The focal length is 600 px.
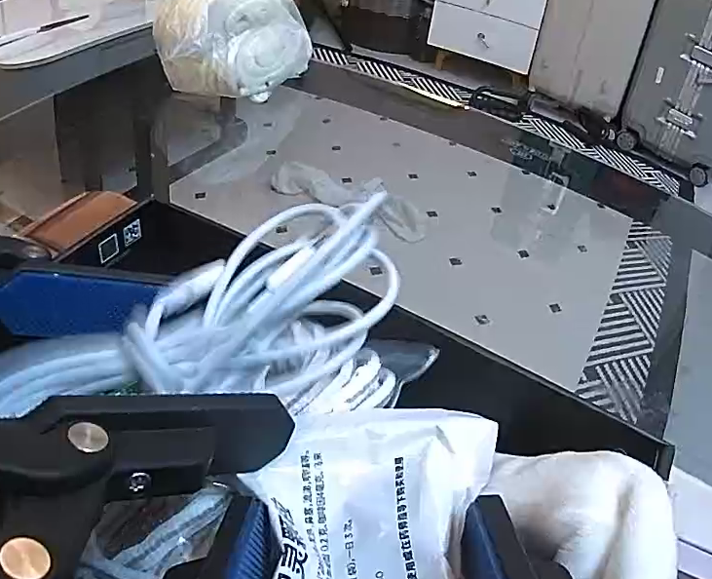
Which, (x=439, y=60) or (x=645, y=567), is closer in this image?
(x=645, y=567)

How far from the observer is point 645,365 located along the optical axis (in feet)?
0.933

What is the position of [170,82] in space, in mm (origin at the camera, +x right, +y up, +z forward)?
(-149, 171, 450)

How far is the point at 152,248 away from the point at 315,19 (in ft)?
7.545

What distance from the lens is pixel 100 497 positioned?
8.5 cm

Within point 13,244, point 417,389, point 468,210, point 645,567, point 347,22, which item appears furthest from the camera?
point 347,22

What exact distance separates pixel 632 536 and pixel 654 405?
184 mm

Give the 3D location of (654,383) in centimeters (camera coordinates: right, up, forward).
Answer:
(15.1, -4.4, 27.3)

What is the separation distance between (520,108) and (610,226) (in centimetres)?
145.1

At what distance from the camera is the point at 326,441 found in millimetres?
132

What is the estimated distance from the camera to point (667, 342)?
0.988 ft

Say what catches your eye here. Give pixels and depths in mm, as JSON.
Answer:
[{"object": "white printed medicine sachet", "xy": [380, 573], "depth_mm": 109}]

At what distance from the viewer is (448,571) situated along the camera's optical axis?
107 mm

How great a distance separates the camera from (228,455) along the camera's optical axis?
0.390 feet

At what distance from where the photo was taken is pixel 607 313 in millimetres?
317

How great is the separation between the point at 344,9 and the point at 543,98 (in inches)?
32.05

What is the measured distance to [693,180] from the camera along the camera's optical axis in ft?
5.163
